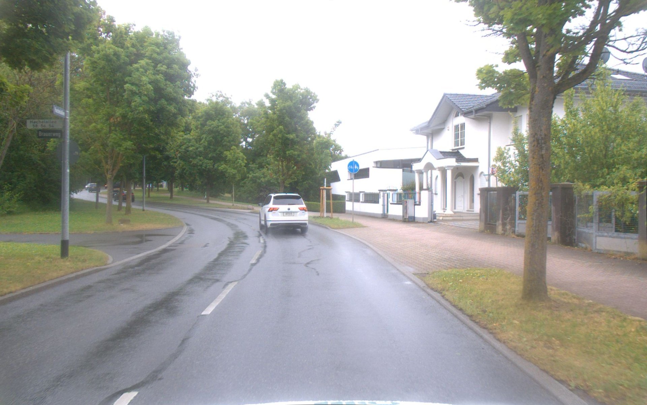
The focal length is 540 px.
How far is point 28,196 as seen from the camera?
35.7 m

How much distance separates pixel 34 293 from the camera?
8553 millimetres

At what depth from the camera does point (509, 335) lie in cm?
590

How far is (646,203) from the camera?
37.1ft

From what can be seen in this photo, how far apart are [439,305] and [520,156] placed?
13116 millimetres

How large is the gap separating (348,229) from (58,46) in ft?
49.1

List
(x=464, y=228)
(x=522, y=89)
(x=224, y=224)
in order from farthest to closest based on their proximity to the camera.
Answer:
(x=224, y=224) → (x=464, y=228) → (x=522, y=89)

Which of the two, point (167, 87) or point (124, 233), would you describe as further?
point (167, 87)

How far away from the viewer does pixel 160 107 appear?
24.0m

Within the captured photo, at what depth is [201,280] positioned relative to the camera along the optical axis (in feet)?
33.1

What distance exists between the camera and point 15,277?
953cm

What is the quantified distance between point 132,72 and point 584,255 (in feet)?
66.8

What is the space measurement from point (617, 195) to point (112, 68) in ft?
67.9

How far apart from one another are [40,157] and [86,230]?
48.3 feet

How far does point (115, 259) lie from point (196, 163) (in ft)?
150

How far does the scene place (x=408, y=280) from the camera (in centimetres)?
996

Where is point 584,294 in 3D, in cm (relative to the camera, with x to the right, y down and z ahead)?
(364, 129, 775)

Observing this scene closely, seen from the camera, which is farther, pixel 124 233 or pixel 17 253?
pixel 124 233

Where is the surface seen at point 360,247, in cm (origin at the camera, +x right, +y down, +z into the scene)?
(91, 135, 1588)

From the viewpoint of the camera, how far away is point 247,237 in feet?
70.7

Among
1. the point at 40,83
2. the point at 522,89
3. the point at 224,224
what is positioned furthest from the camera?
the point at 40,83

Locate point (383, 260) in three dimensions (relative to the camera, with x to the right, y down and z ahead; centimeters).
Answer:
(132, 141, 1310)

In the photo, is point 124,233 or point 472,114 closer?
point 124,233
